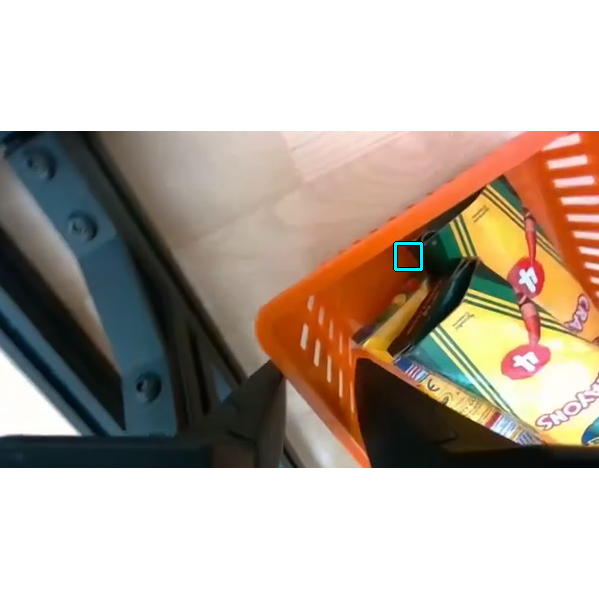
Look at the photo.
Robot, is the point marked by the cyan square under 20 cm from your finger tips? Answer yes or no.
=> Yes
